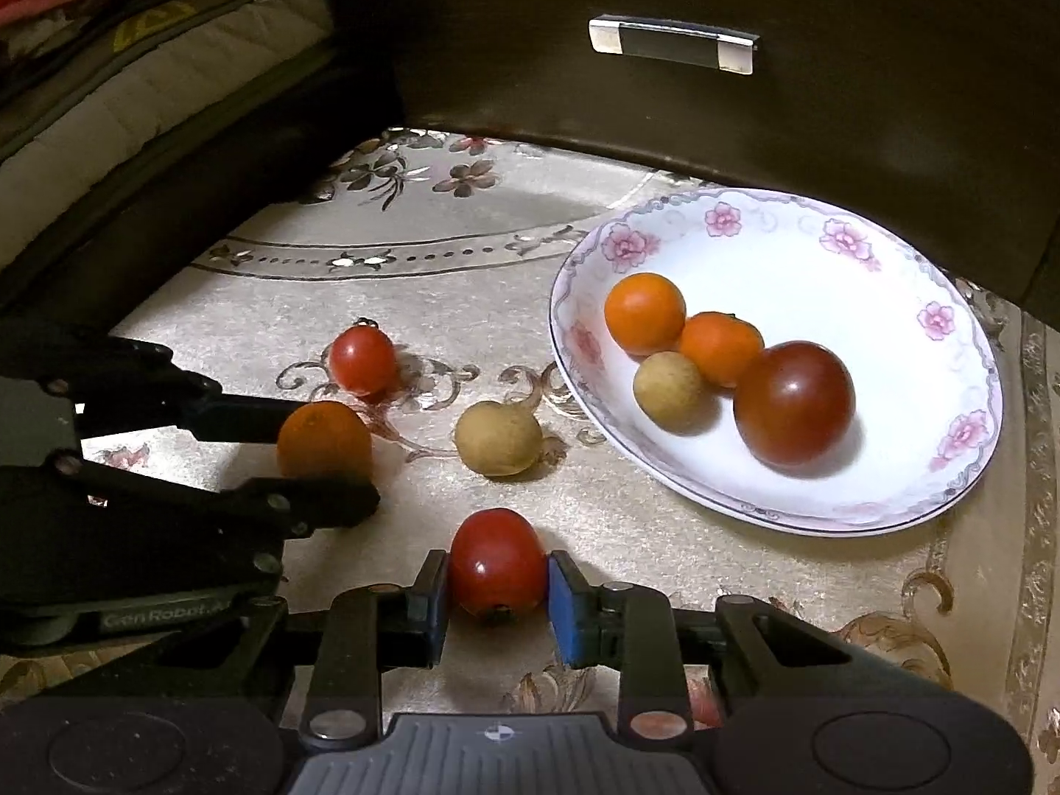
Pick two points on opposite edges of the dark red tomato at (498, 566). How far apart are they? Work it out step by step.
Actual size ≈ 2.8 cm
Endpoints: (498, 508), (498, 617)
Size in pixels = 617 − 508 = 109 px
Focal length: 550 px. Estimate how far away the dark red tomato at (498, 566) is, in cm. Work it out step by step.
Depth = focal length × actual size ÷ size in pixels = 550 × 2.8 ÷ 109 = 14.1 cm
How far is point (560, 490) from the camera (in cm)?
18.6
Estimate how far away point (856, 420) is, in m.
0.173
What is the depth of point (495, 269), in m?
0.264
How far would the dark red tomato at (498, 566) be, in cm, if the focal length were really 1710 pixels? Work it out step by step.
Depth = focal length × actual size ÷ size in pixels = 1710 × 2.8 ÷ 109 = 43.9 cm
